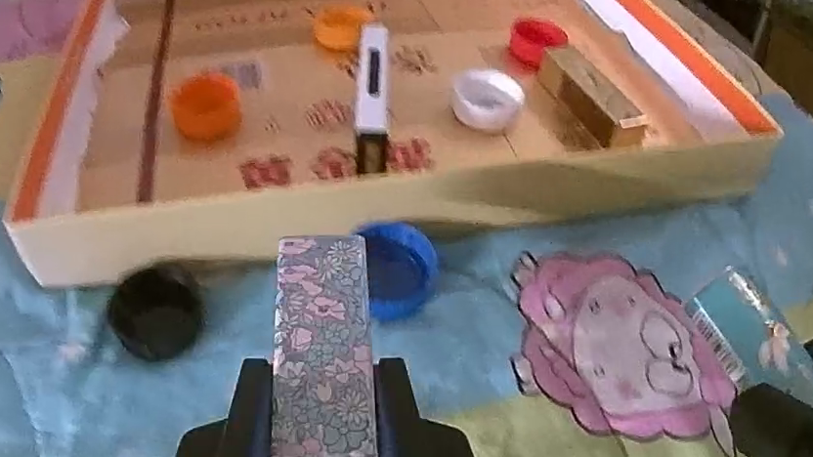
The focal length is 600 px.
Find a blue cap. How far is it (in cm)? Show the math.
Position in the image: (401, 270)
Endpoints: (395, 222), (408, 316)
Apparent span = √((408 − 395)² + (316 − 222)²) = 95 px
True span ≈ 3.1 cm
Depth = focal length × true span / apparent span = 600 × 3.1 / 95 = 19.6 cm
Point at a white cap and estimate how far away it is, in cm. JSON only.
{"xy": [487, 98], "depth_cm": 25.7}
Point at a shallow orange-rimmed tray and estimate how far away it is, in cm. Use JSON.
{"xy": [675, 164], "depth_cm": 19.8}
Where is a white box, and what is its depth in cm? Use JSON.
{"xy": [372, 86], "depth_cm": 22.8}
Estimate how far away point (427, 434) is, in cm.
9.5
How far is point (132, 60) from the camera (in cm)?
29.8
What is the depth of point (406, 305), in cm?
18.0
